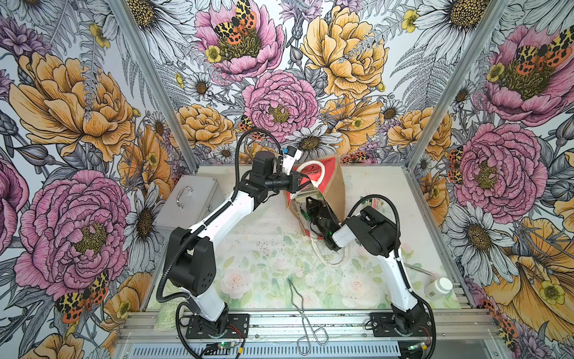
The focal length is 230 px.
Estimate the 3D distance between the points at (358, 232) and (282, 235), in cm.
42.0
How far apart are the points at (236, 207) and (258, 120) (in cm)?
61.4
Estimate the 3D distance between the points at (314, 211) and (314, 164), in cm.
21.2
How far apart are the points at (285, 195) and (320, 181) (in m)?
0.16
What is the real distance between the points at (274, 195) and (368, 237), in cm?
32.4
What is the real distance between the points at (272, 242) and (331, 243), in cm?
25.6
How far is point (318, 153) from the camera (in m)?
1.22
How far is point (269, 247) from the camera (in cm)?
93.4
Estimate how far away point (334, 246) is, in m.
0.84
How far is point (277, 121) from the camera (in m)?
1.07
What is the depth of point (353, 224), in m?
0.64
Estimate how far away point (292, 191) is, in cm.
70.9
